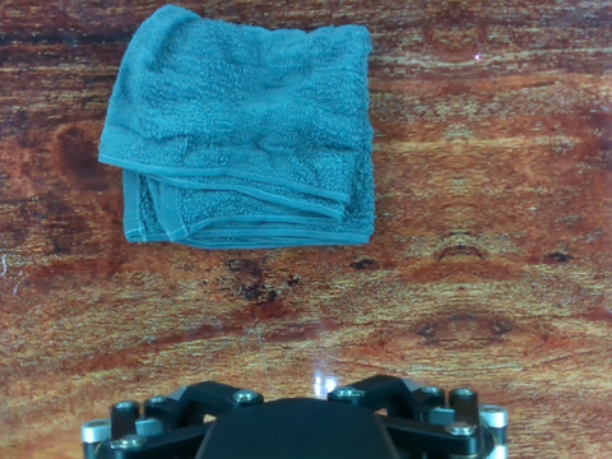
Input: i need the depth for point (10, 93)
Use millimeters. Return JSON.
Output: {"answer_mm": 437}
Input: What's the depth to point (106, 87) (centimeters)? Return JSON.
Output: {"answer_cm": 43.9}
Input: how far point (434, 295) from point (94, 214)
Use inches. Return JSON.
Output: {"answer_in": 10.5}
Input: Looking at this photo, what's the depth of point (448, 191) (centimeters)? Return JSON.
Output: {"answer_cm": 44.6}
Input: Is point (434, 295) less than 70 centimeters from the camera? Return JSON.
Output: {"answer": true}
